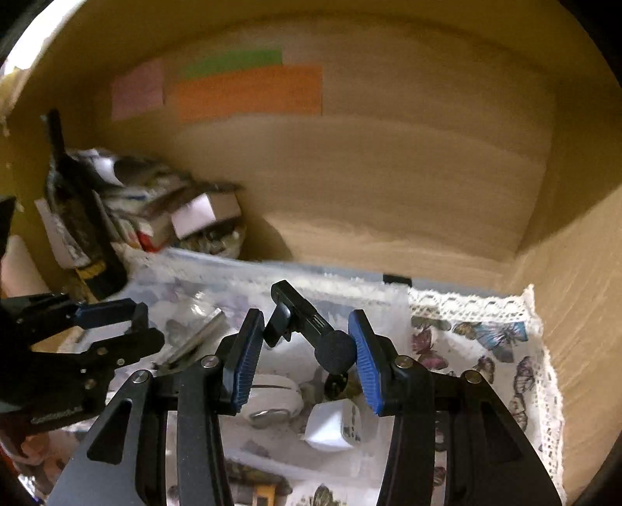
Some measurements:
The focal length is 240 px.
Input: Need depth of pixel [318, 226] from the camera. Use cm. No need to be exact. Leave out the unit.
Output: 33
Input: what is distance of pixel [216, 98] to the camera
Use cm. No need to be exact. Leave out the unit.
Output: 25
Input: What distance is pixel [193, 70] from the camera at? Use cm. No need to be exact. Leave out the unit.
Output: 23
Input: the camera and pixel [207, 87] more than 50 cm apart?
Output: no
Input: In this photo, does pixel [413, 346] lie less than 30 cm from the point the shot was taken from?
Output: yes
Input: What's the depth of pixel [267, 351] in this frame? Use cm. No need to be exact. Leave out the unit.
Output: 23
Input: Estimate the camera's range to pixel [127, 340]. Use cm. No need to be exact. Leave out the unit.
Output: 11
